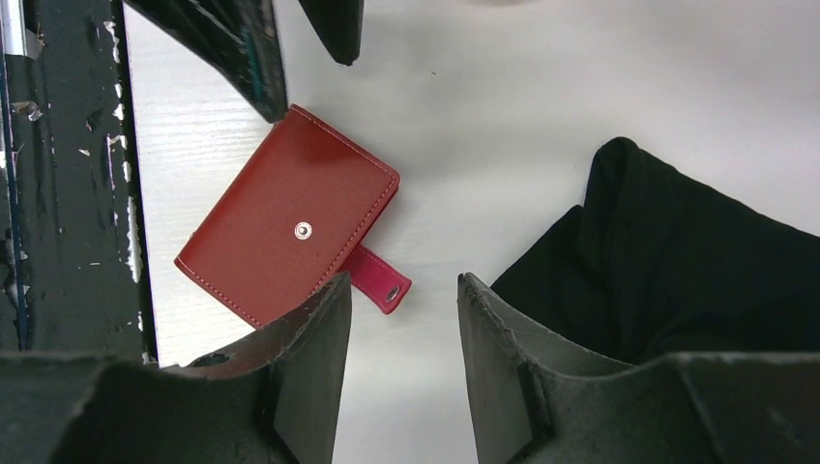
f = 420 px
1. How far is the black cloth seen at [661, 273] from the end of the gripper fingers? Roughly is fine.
15 cm
